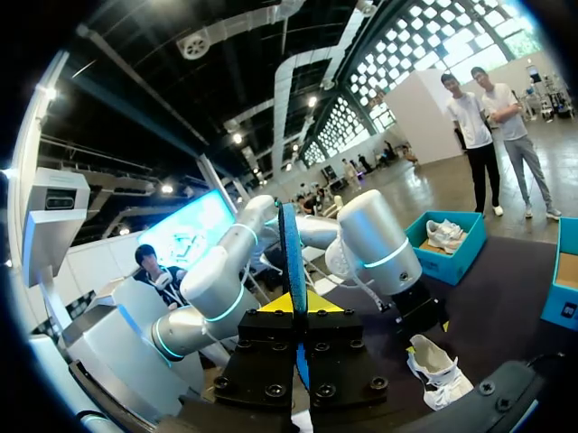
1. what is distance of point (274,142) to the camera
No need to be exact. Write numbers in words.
seven hundred twenty-six centimetres
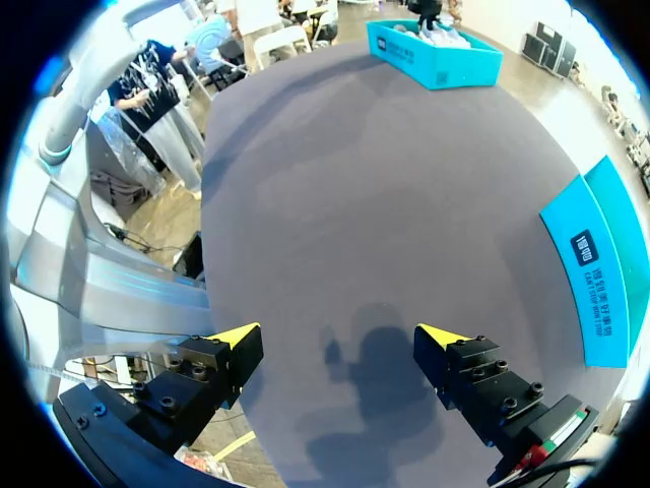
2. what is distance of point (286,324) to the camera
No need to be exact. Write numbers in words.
thirty centimetres
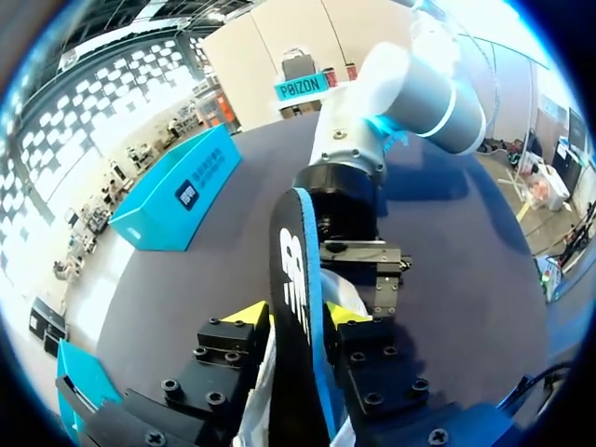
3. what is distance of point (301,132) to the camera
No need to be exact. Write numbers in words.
fifty-nine centimetres
